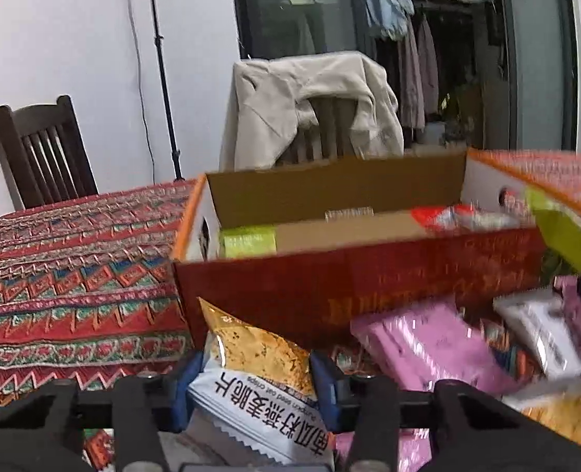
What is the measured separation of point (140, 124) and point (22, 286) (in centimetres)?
145.4

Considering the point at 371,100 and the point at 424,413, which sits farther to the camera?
the point at 371,100

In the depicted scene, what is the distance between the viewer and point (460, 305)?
0.254m

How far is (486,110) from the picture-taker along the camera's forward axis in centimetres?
343.9

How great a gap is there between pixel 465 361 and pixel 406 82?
325.7cm

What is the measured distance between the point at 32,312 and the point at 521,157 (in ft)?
2.857

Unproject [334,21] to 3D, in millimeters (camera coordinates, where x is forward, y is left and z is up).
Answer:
(1900, -261, 1175)

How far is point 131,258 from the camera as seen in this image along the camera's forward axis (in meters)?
0.394

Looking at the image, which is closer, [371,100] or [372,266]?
[372,266]

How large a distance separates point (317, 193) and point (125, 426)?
1.278ft

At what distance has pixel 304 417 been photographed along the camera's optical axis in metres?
0.119

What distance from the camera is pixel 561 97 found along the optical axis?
2148 millimetres

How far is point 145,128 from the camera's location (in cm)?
166.3

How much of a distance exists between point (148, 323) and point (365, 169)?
29.0cm

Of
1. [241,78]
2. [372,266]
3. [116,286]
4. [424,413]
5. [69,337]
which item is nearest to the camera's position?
[424,413]

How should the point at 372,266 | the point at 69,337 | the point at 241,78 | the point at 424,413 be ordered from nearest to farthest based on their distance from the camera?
the point at 424,413 < the point at 372,266 < the point at 69,337 < the point at 241,78

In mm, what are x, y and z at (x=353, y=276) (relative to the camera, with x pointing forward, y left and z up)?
(230, -37, -24)

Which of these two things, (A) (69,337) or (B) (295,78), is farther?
(B) (295,78)

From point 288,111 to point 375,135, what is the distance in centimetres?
28.7

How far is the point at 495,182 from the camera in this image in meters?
0.395

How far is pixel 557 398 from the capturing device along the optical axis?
0.488 feet

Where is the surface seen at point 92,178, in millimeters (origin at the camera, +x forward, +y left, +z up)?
(1080, 602, 184)

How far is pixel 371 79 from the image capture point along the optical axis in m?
1.160
